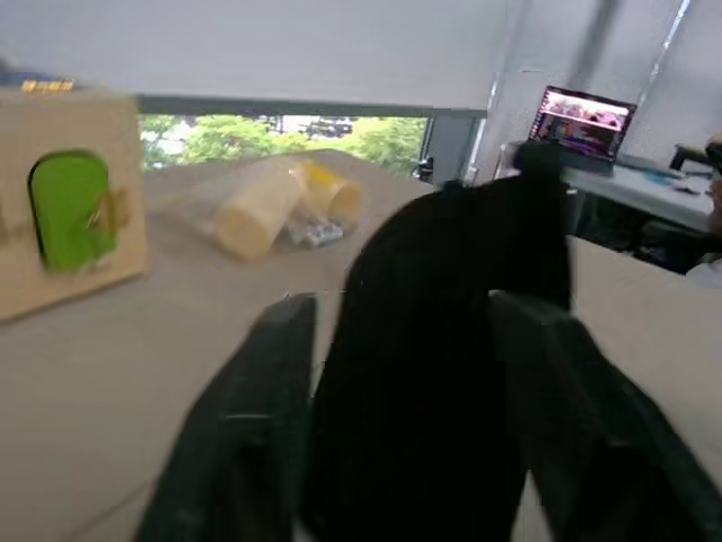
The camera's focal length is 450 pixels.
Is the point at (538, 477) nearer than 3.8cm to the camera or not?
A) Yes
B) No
B
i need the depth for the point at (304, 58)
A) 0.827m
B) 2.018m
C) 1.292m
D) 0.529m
A
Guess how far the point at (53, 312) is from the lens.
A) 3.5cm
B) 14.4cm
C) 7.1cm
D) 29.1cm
D
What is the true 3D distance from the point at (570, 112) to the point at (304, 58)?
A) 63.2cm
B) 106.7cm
B
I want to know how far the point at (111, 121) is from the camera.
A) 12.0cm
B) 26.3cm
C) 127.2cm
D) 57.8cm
B
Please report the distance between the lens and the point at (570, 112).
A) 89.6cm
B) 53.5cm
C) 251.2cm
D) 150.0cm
D
